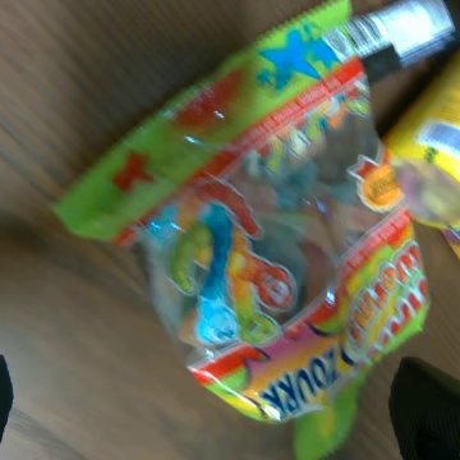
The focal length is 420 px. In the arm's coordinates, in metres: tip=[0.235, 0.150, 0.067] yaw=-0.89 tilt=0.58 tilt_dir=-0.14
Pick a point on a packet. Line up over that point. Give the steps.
Packet: at (247, 184)
Spot straight below the gripper: (110, 300)
Error right in the picture ≈ 0.050 m
Error up in the picture ≈ 0.047 m
Picture right, in the arm's axes = (cos(yaw), sin(yaw)) = (cos(-0.89), sin(-0.89)) = (0.629, -0.777)
Picture up, in the arm's axes = (-sin(yaw), cos(yaw)) = (0.777, 0.629)
Move = error right × picture right + error up × picture up = 0.050 × (0.629, -0.777) + 0.047 × (0.777, 0.629) = (0.068, -0.009) m
Target = tip + move = (0.235, 0.150) + (0.068, -0.009) = (0.303, 0.141) m
Length of the move = √(0.068² + (-0.009)²) = 0.069 m
Lined up already (within 0.02 m)? 0.069 ≥ 0.02, so no
